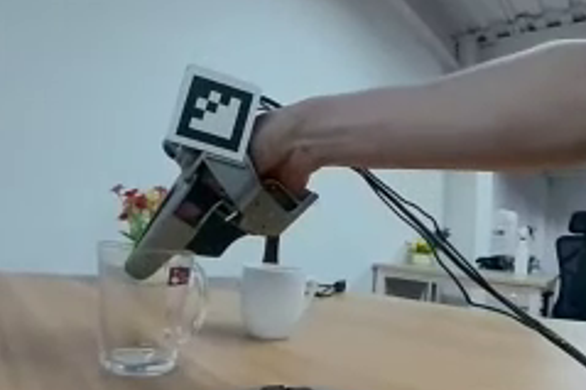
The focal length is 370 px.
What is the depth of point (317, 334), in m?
0.44
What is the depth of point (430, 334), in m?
0.46
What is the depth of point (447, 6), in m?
2.90
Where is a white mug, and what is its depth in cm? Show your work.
Pixel: (270, 300)
Edges: (241, 301), (305, 301)
Size in the image = 305 - 241 = 64 px
Real size ≈ 7.1 cm
Distance from the camera = focal length · real size / size in the image = 370 · 7.1 / 64 = 41.0 cm
